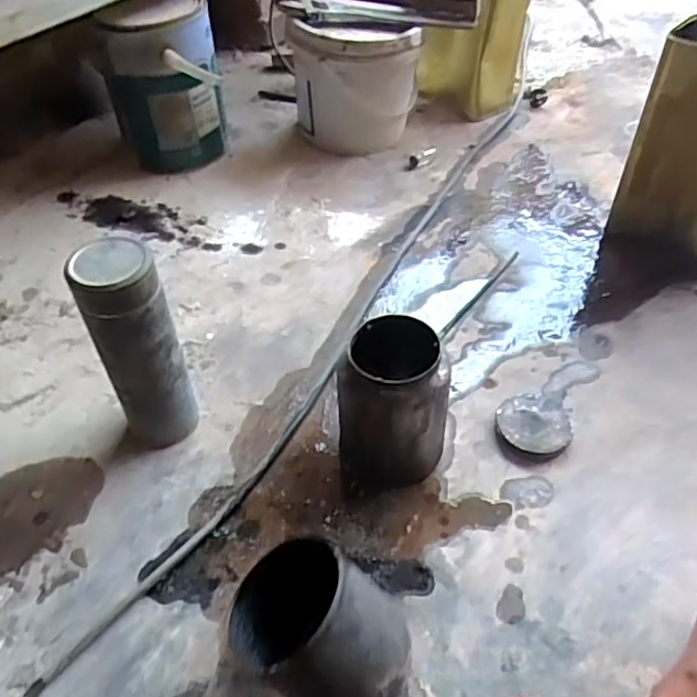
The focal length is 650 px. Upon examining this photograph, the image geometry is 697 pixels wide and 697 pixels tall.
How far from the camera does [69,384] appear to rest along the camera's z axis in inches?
28.37

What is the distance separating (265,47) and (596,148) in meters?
0.66

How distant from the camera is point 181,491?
2.056ft

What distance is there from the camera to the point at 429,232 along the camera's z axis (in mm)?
911

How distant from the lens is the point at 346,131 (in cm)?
104.0

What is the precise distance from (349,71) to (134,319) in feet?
1.85

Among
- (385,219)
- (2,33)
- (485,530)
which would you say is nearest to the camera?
(485,530)

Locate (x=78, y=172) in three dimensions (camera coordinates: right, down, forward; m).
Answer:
(-0.428, -0.280, 1.045)

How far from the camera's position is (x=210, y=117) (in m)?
1.00

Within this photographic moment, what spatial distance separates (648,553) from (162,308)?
473 millimetres

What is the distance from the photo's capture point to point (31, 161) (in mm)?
1030

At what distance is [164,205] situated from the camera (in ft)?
3.15

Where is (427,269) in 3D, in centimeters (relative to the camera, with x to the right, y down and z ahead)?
(10.3, -10.3, 84.8)

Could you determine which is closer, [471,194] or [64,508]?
[64,508]

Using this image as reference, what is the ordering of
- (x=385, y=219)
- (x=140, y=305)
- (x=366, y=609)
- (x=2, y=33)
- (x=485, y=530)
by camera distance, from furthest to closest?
(x=385, y=219) > (x=2, y=33) > (x=485, y=530) > (x=140, y=305) > (x=366, y=609)

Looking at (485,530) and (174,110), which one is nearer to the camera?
(485,530)

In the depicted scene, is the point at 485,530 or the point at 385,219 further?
the point at 385,219

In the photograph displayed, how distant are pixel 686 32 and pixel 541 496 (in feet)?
1.85

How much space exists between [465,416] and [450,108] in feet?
2.44

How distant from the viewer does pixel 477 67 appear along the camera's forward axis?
43.57 inches

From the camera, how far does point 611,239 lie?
0.88 meters

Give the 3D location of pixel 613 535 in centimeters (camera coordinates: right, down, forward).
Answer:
(23.9, 16.8, 58.3)

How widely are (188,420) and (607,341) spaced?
47.6 cm
